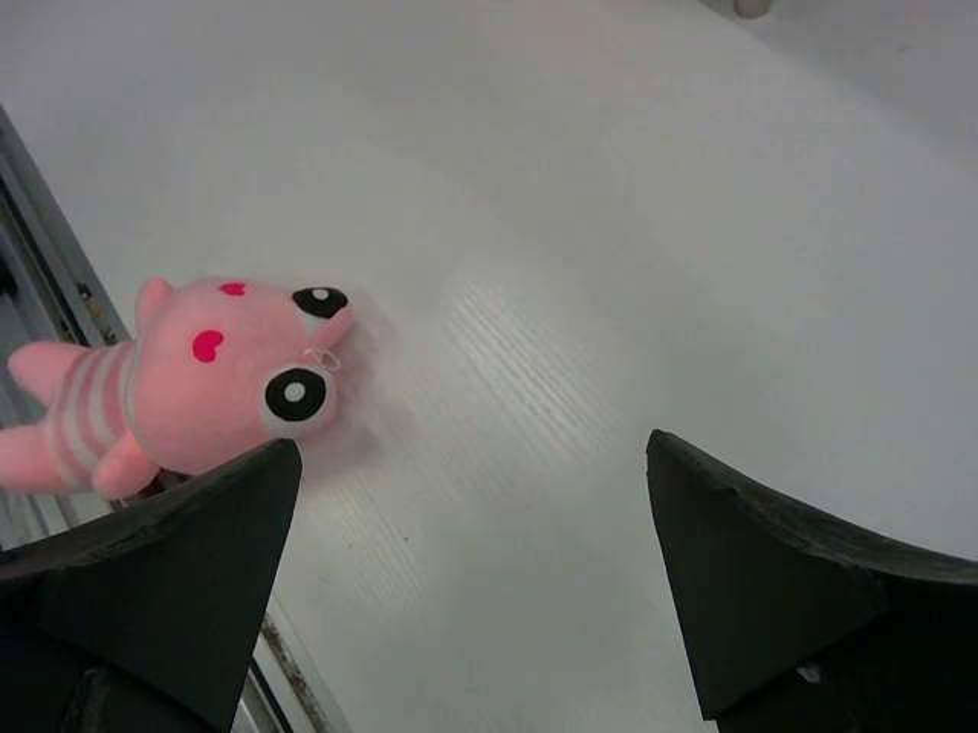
If someone wants to set a spoon beside the striped torso on the same side as the gripper, which side, right or left, in the camera's view should they use?
right

Would the centre of the photo get closer to the pink plush toy if the pink plush toy were nudged slightly rightward?
yes

